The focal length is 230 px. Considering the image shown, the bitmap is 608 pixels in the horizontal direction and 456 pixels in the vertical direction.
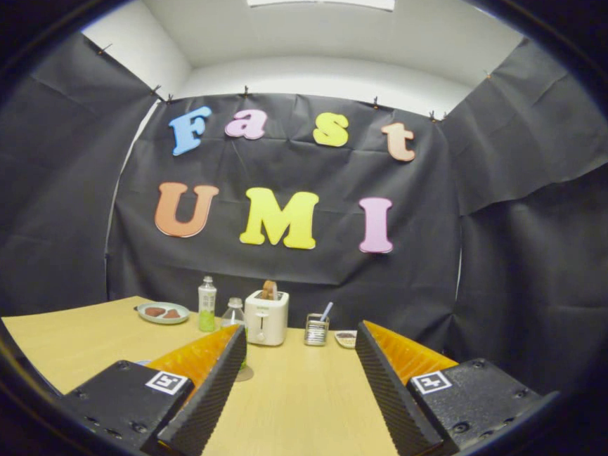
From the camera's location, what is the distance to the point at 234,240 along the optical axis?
36.73 inches

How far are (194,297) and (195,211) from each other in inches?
17.60

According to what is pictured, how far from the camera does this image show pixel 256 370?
1.425 ft

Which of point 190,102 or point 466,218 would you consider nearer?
point 466,218

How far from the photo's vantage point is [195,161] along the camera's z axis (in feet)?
3.28

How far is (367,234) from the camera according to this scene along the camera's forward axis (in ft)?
3.06

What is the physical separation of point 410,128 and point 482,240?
2.504 feet

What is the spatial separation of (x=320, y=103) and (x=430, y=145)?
2.111 feet

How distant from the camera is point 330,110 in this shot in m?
1.06

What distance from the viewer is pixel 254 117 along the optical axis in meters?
1.04

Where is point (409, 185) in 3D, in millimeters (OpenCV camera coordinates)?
(485, -231, 950)

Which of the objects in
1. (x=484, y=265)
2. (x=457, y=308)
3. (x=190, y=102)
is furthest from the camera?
(x=190, y=102)

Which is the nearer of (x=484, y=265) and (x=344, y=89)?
(x=484, y=265)

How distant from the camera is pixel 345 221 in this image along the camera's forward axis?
3.119ft

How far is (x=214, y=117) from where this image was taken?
1.05 meters

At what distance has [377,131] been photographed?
1036 millimetres

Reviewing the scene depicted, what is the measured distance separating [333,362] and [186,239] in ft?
2.69

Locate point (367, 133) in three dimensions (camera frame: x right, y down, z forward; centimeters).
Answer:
(32.8, -56.3, 104.0)

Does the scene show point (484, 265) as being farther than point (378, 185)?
No

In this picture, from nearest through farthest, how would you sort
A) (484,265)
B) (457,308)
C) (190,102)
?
1. (484,265)
2. (457,308)
3. (190,102)

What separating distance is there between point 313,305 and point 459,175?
98.4 centimetres

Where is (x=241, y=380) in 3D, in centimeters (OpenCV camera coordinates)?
(-14.0, 38.6, 37.5)

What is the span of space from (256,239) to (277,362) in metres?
0.58
